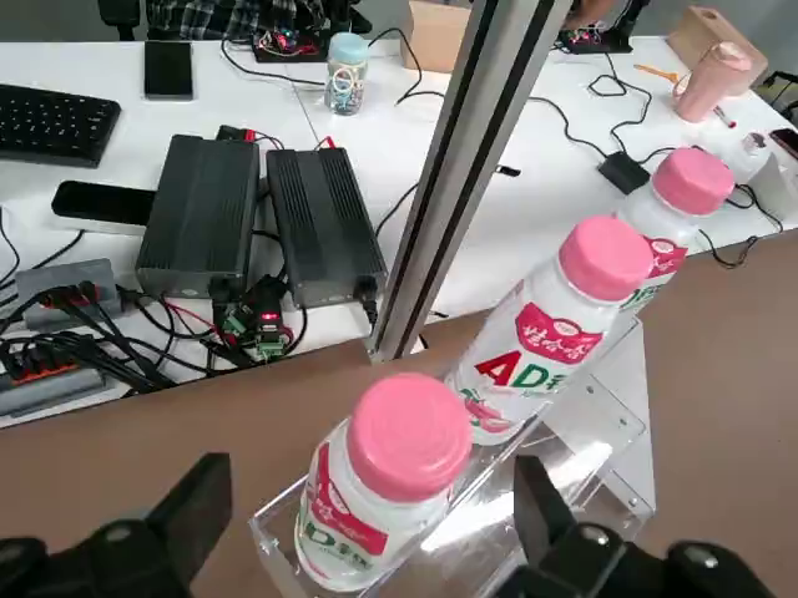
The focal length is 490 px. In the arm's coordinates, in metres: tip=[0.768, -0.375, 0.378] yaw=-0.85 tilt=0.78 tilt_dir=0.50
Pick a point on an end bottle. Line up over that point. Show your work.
End bottle: pixel (388, 485)
Spot straight below the gripper: (375, 462)
Offset right in the picture ≈ 0.004 m
Offset up in the picture ≈ -0.008 m
Picture right, in the arm's axes = (cos(yaw), sin(yaw)) = (cos(-0.85), sin(-0.85)) = (0.660, -0.751)
Picture up, in the arm's axes = (-sin(yaw), cos(yaw)) = (0.751, 0.660)
Move = offset right × picture right + offset up × picture up = 0.004 × (0.660, -0.751) + (-0.008) × (0.751, 0.660) = (-0.003, -0.008) m
Goal = tip + move = (0.768, -0.375) + (-0.003, -0.008) = (0.765, -0.383) m
Length of the move = √((-0.003)² + (-0.008)²) = 0.009 m
Already lined up (within 0.02 m)? 0.009 < 0.02, so yes
